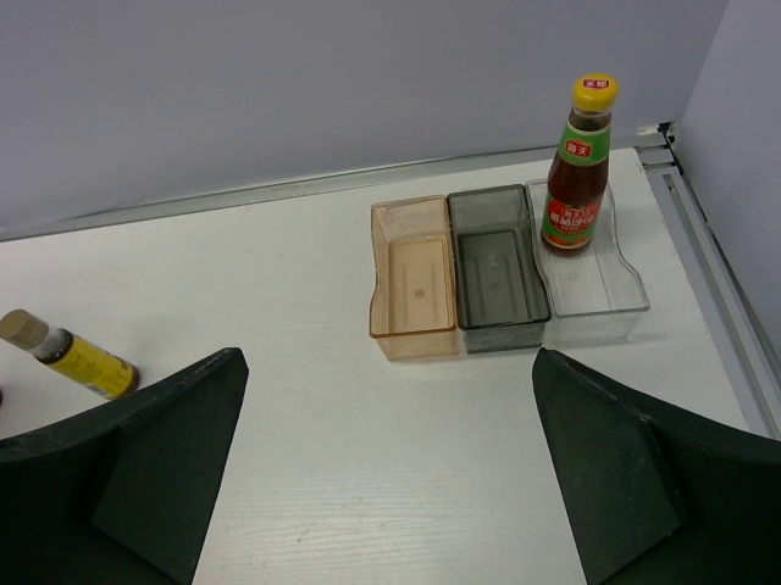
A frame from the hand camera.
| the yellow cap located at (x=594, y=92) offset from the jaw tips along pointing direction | 268 mm |
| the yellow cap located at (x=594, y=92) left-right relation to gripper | right |
